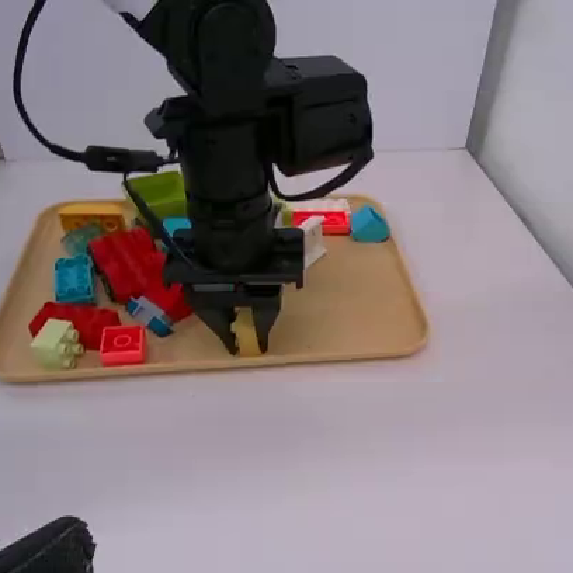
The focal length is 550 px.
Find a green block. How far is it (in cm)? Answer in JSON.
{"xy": [58, 347], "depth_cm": 43.0}
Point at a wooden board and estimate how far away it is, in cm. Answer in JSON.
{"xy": [357, 309], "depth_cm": 53.3}
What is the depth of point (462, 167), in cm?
77.8
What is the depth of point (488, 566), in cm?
36.2
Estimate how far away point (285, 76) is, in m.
0.337
